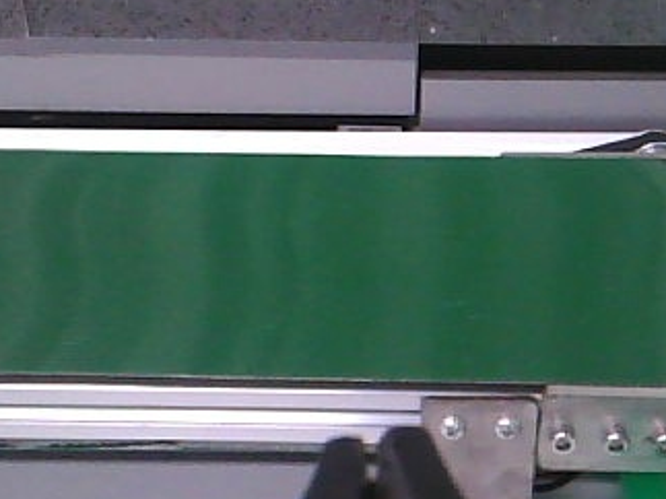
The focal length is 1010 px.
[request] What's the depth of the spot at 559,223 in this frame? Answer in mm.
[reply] approx. 369 millimetres
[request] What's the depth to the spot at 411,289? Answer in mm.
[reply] approx. 333 millimetres
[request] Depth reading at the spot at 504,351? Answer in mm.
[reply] approx. 302 millimetres
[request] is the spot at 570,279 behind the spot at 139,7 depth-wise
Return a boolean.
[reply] false
